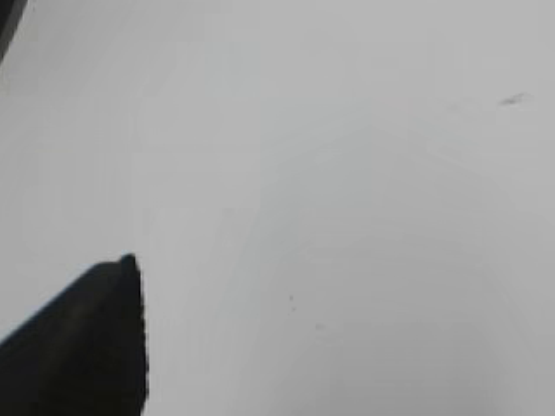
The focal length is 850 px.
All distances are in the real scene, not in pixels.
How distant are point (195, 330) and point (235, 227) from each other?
0.152 ft

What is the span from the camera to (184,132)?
1.267 ft

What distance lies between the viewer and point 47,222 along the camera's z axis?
1.199 ft

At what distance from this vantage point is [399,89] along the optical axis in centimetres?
39.6

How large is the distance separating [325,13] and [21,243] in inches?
6.98

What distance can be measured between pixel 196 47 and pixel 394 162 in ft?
0.367

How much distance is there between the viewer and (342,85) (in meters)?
0.397

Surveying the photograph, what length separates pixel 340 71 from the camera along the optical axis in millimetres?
401

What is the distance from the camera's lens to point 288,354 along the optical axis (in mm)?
334

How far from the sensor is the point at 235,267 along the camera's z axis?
0.353m

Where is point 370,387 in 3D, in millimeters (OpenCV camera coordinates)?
(35, 68, 327)

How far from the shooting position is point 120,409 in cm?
11.3

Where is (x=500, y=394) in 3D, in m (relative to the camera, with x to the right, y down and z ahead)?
(0.085, 0.071, 0.324)

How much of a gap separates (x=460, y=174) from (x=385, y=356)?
3.59 inches

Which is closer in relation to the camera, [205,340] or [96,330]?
[96,330]

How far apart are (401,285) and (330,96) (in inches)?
3.93

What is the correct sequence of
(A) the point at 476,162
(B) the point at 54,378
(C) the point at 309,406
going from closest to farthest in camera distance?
(B) the point at 54,378
(C) the point at 309,406
(A) the point at 476,162

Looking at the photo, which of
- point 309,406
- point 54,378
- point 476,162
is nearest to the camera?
point 54,378

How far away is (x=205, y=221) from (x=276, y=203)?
3.1 centimetres

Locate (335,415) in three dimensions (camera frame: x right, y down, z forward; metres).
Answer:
(0.022, 0.077, 0.323)

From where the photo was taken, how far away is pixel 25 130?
0.388m

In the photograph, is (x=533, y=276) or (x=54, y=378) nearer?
(x=54, y=378)
